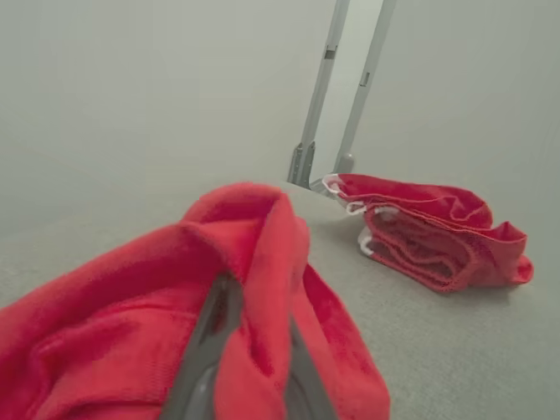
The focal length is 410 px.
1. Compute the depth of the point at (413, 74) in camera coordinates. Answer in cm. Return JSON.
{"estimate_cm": 104.8}
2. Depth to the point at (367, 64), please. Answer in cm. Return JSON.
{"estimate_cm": 110.4}
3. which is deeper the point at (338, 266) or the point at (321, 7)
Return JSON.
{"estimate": "point at (321, 7)"}
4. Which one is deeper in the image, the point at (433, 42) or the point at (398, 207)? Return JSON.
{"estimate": "point at (433, 42)"}
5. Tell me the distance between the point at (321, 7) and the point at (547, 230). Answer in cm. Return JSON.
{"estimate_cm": 74.6}
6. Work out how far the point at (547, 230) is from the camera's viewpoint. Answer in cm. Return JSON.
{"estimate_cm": 95.8}
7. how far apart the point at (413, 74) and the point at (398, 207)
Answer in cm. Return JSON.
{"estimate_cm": 79.4}
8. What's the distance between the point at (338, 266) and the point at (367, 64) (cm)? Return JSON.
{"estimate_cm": 87.1}
